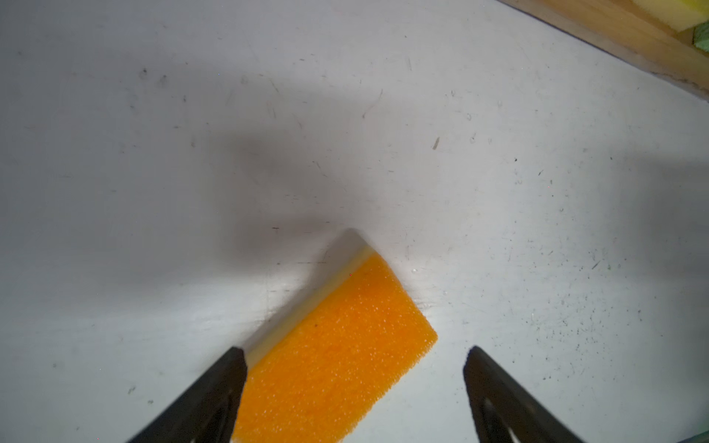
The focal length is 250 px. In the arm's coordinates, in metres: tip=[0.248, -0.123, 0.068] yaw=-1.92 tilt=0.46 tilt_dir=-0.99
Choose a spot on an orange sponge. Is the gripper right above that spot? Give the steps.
Orange sponge: pixel (323, 374)
Where the gripper would land: (326, 306)
Gap right in the image ≈ -0.002 m
Gap up in the image ≈ -0.039 m
Image right, in the arm's axes = (cos(yaw), sin(yaw)) = (cos(-1.92), sin(-1.92)) = (-0.342, -0.940)
Image up, in the arm's axes = (-sin(yaw), cos(yaw)) = (0.940, -0.342)
Move = gap right × image right + gap up × image up = -0.002 × (-0.342, -0.940) + (-0.039) × (0.940, -0.342) = (-0.036, 0.015) m
Goal = tip + move = (0.248, -0.123) + (-0.036, 0.015) = (0.212, -0.108) m
Length of the move = √((-0.036)² + 0.015²) = 0.039 m
Lined up (within 0.02 m)? 0.039 ≥ 0.02, so no
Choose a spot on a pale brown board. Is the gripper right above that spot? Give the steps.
Pale brown board: pixel (609, 23)
Where the gripper would land: (326, 306)
Gap right in the image ≈ 0.201 m
Gap up in the image ≈ 0.167 m
Image right, in the arm's axes = (cos(yaw), sin(yaw)) = (cos(-1.92), sin(-1.92)) = (-0.342, -0.940)
Image up, in the arm's axes = (-sin(yaw), cos(yaw)) = (0.940, -0.342)
Move = gap right × image right + gap up × image up = 0.201 × (-0.342, -0.940) + 0.167 × (0.940, -0.342) = (0.088, -0.246) m
Goal = tip + move = (0.248, -0.123) + (0.088, -0.246) = (0.336, -0.369) m
Length of the move = √(0.088² + (-0.246)²) = 0.261 m
Lined up (within 0.02 m)? 0.261 ≥ 0.02, so no
